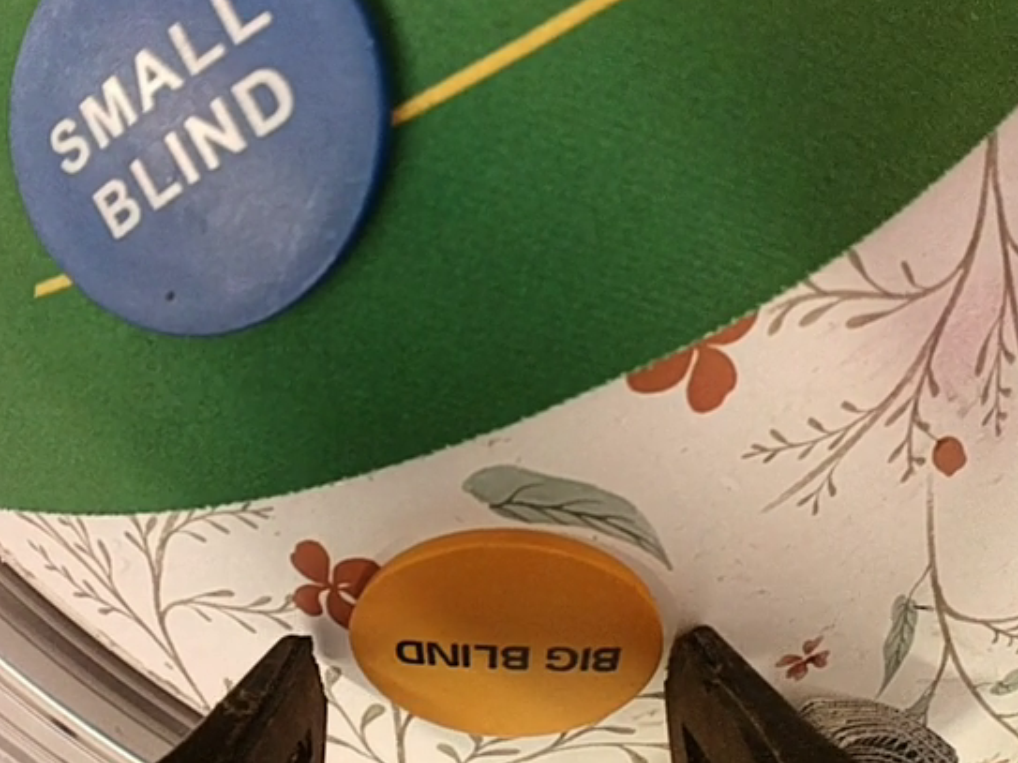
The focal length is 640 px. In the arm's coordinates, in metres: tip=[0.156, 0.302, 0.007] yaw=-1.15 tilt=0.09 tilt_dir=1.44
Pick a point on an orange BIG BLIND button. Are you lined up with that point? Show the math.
Orange BIG BLIND button: pixel (494, 632)
Going straight down, the gripper lands at: (495, 666)
Offset right in the image ≈ 0.000 m
Offset up in the image ≈ 0.011 m
Image right, in the arm's axes = (cos(yaw), sin(yaw)) = (cos(-1.15), sin(-1.15)) = (0.408, -0.913)
Image up, in the arm's axes = (-sin(yaw), cos(yaw)) = (0.913, 0.408)
Move = offset right * image right + offset up * image up = 0.000 * (0.408, -0.913) + 0.011 * (0.913, 0.408) = (0.010, 0.004) m
Target = tip + move = (0.156, 0.302) + (0.010, 0.004) = (0.166, 0.306) m
Distance to move = sqrt(0.010^2 + 0.004^2) = 0.011 m
Lined up (within 0.02 m)? 0.011 < 0.02, so yes
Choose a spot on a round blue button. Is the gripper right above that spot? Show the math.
Round blue button: pixel (197, 122)
Going straight down, the gripper lands at: (495, 666)
Offset right in the image ≈ -0.029 m
Offset up in the image ≈ 0.083 m
Image right, in the arm's axes = (cos(yaw), sin(yaw)) = (cos(-1.15), sin(-1.15)) = (0.408, -0.913)
Image up, in the arm's axes = (-sin(yaw), cos(yaw)) = (0.913, 0.408)
Move = offset right * image right + offset up * image up = -0.029 * (0.408, -0.913) + 0.083 * (0.913, 0.408) = (0.064, 0.060) m
Target = tip + move = (0.156, 0.302) + (0.064, 0.060) = (0.220, 0.362) m
Distance to move = sqrt(0.064^2 + 0.060^2) = 0.088 m
Lined up (within 0.02 m)? 0.088 >= 0.02, so no
